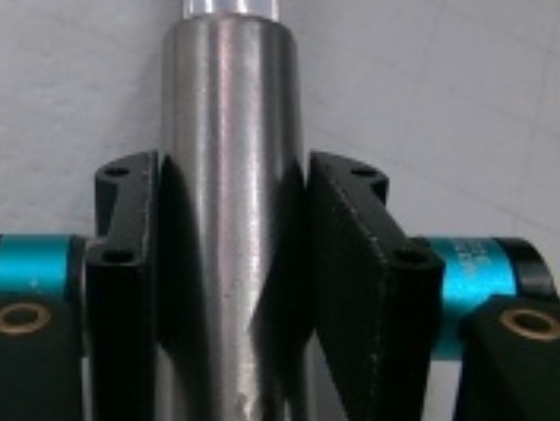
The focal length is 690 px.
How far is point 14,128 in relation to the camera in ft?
0.378

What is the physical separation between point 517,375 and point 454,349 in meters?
0.015

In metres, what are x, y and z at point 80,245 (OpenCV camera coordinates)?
(-0.023, 0.004, 0.077)

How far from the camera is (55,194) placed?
113 millimetres

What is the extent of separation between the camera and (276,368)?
0.274 ft

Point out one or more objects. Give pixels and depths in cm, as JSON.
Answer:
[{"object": "round steel handle", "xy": [229, 118], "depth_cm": 9.2}]

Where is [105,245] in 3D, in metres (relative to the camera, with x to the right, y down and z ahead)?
(-0.019, 0.004, 0.072)

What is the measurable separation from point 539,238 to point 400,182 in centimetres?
2.7

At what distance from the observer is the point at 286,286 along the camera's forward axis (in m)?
0.088

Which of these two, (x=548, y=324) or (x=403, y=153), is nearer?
(x=548, y=324)

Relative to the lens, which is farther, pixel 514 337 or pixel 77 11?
pixel 77 11

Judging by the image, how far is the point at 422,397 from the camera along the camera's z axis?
3.03 inches

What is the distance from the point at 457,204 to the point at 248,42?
55mm

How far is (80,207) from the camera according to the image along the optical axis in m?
0.113

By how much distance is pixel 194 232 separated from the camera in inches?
3.47

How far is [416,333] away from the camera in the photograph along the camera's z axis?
0.244 ft

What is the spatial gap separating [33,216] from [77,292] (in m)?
0.042
